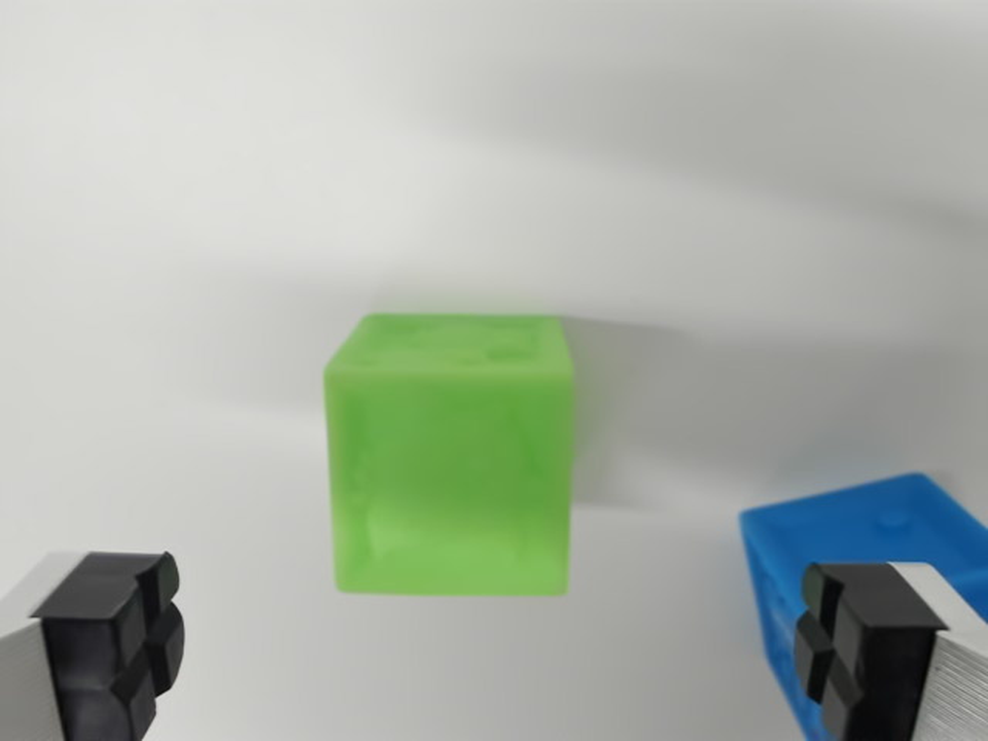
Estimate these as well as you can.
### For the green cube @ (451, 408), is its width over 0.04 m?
Yes

